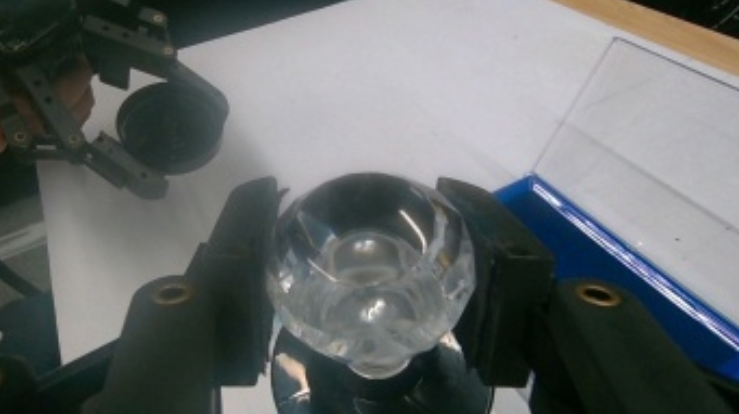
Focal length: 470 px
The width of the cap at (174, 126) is 5.4 cm.
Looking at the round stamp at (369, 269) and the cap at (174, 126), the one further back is the cap.
